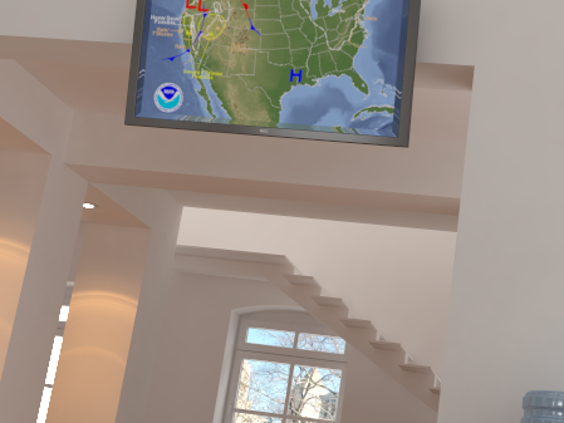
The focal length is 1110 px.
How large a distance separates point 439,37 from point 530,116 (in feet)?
1.95

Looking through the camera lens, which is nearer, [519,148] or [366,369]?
[519,148]

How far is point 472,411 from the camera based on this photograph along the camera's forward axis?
481cm

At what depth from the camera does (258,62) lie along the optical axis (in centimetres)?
528

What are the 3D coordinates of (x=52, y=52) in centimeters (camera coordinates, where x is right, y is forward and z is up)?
(-122, 593, 85)

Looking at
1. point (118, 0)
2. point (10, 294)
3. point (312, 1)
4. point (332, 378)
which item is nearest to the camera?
point (312, 1)

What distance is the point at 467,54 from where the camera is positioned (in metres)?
5.22

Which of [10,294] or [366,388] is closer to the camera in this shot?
[10,294]

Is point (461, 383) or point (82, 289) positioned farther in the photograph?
point (82, 289)

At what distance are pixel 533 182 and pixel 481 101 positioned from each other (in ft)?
1.51

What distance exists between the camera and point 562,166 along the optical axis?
4985 millimetres

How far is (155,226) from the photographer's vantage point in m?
10.3

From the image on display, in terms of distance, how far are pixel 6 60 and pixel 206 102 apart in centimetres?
247

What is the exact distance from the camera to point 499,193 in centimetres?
502

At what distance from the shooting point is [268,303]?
38.7ft

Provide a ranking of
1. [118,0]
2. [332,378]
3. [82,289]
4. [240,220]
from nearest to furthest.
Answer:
[118,0] → [82,289] → [240,220] → [332,378]

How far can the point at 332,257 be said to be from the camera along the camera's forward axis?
11.8 metres

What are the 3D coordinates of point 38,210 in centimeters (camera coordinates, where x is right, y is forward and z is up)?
(-171, 800, 2)

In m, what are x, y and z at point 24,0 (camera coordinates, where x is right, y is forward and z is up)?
(-1.34, 5.82, 1.10)

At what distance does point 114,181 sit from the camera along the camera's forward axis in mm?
8592

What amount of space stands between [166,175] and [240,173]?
0.58m

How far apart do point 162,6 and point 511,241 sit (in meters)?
2.02

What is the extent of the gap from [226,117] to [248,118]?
0.11 metres
